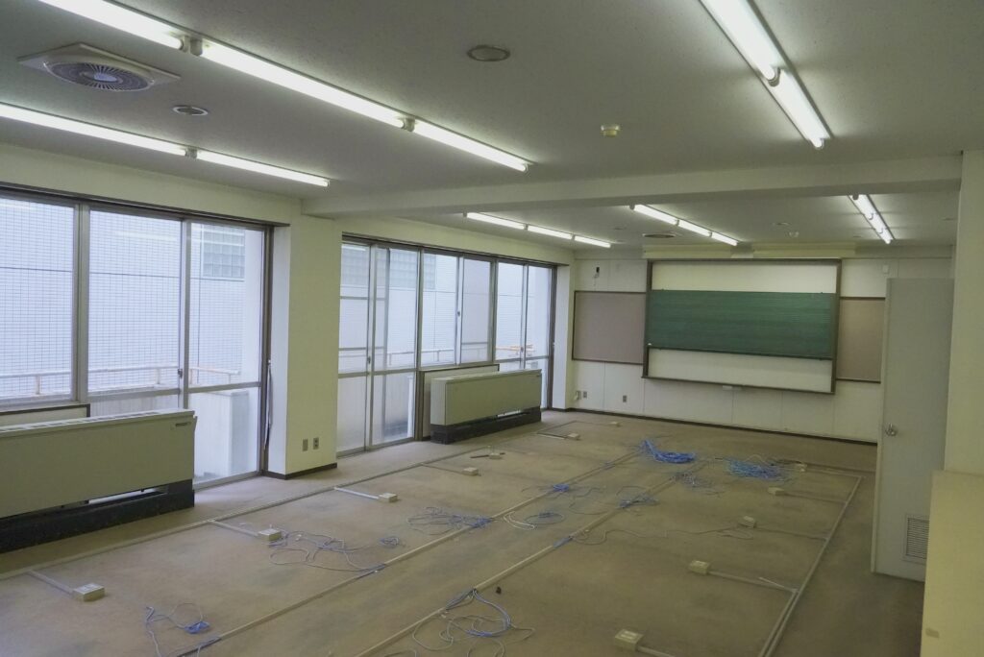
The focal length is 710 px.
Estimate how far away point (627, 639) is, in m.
3.690
